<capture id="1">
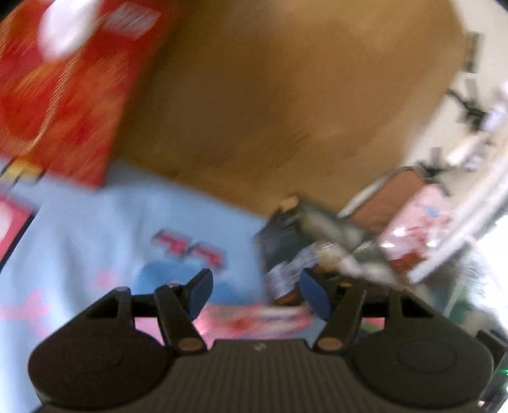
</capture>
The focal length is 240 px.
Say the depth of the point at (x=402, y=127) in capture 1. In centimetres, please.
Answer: 32.0 cm
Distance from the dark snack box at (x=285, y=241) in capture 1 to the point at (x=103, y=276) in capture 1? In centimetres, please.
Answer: 18.8 cm
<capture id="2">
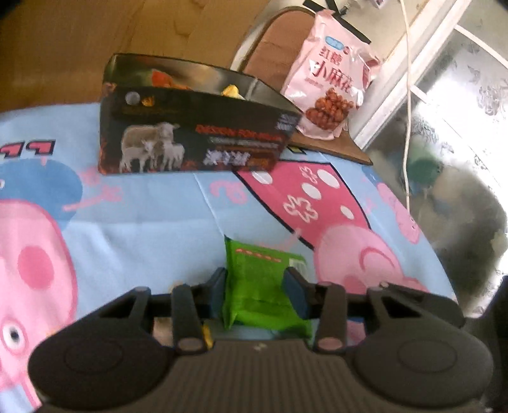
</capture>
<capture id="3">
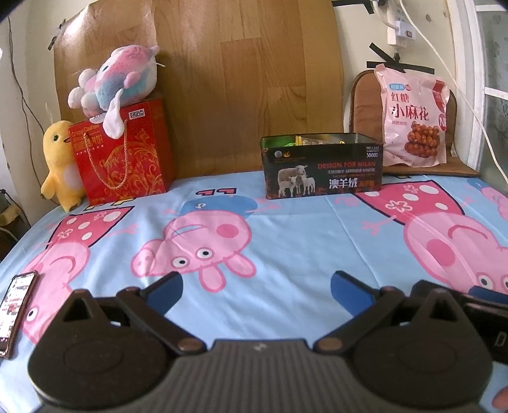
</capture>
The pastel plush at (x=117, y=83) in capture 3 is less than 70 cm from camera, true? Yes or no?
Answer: yes
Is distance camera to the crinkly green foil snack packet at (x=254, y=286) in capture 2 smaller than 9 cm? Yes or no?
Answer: no
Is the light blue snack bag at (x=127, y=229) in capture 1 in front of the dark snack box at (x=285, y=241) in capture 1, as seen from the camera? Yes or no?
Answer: yes
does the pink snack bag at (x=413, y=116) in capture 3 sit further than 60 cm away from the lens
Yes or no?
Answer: no
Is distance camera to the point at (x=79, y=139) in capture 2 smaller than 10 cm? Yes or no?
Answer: no
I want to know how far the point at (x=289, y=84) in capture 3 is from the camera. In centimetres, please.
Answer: 45.4 cm
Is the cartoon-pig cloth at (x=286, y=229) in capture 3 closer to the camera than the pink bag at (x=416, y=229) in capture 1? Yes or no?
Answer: yes
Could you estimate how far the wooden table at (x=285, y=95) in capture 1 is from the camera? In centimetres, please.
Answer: 27.5 cm
